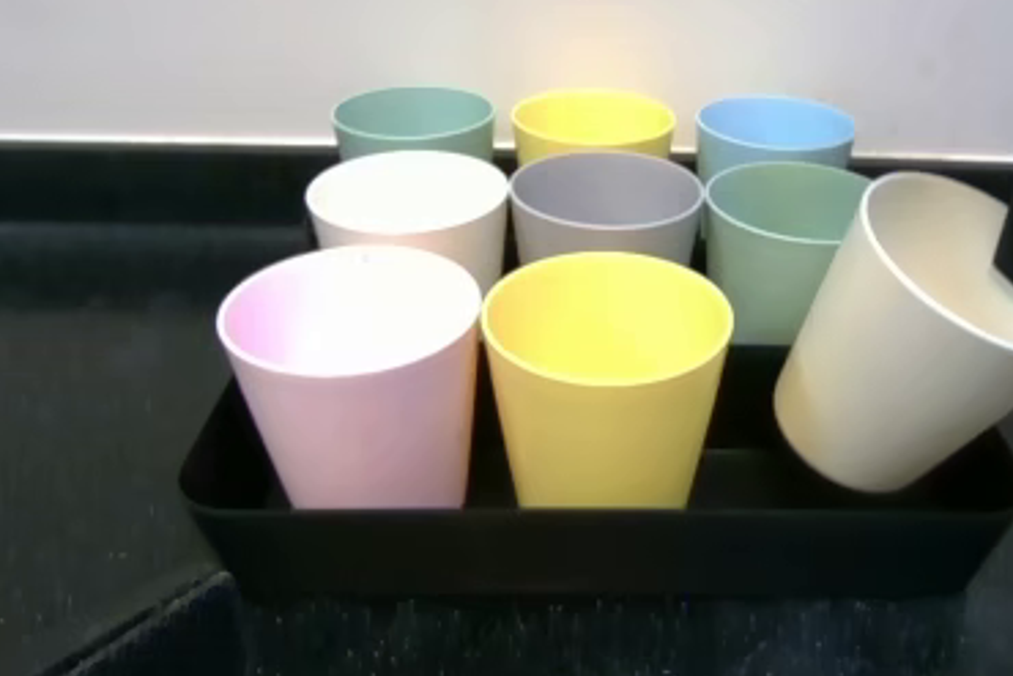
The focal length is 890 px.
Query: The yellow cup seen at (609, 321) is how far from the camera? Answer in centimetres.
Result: Approximately 30 centimetres.
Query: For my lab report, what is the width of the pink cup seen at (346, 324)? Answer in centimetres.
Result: Close to 6 centimetres.
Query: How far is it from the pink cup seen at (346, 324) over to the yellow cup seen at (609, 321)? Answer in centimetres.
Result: Straight line: 9 centimetres.
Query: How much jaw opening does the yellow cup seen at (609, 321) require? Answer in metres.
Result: I'd estimate 0.06 metres.
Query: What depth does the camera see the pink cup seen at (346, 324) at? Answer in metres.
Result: Around 0.29 metres.
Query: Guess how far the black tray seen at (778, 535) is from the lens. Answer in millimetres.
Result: Looks like 262 millimetres.
